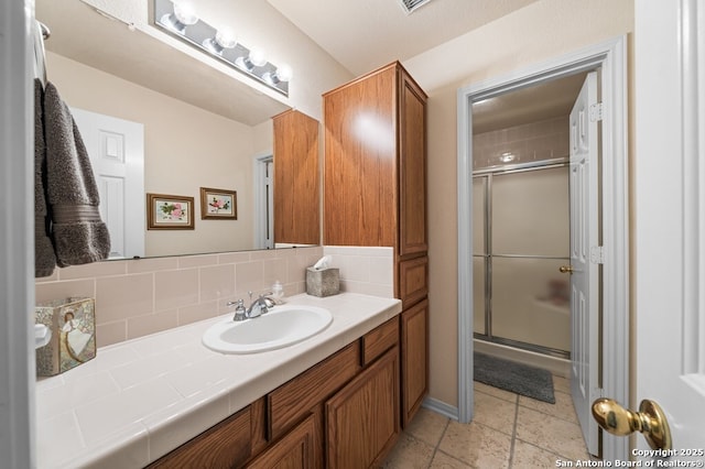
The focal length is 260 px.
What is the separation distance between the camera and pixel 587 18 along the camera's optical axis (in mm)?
1269

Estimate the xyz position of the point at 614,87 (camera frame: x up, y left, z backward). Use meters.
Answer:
(0.66, -1.18, -1.19)

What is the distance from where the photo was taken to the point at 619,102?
3.83 ft

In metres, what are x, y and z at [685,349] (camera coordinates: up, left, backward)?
(-0.15, -0.43, -0.34)

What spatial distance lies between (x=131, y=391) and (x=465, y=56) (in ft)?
6.97

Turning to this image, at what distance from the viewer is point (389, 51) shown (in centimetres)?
175

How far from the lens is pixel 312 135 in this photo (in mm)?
1598

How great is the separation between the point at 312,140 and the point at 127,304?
1194 millimetres

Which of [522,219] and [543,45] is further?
[522,219]

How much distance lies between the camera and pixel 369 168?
1.44m

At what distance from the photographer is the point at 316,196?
164 centimetres

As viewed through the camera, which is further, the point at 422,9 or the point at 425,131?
the point at 425,131

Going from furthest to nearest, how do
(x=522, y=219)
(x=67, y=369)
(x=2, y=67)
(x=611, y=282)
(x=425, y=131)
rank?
(x=522, y=219), (x=425, y=131), (x=611, y=282), (x=67, y=369), (x=2, y=67)

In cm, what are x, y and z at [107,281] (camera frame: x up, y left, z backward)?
(-15, 77, -83)

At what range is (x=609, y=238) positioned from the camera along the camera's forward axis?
3.97 feet

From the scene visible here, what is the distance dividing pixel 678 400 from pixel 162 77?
1.53 m

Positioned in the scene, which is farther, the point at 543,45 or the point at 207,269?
the point at 543,45

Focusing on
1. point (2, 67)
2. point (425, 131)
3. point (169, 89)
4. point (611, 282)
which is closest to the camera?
point (2, 67)

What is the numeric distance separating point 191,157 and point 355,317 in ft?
3.04

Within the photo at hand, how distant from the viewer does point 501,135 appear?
8.87 ft

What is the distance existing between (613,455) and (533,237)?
68.5 inches

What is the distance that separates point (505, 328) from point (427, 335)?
139 centimetres

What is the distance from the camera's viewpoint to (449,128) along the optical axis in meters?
1.64
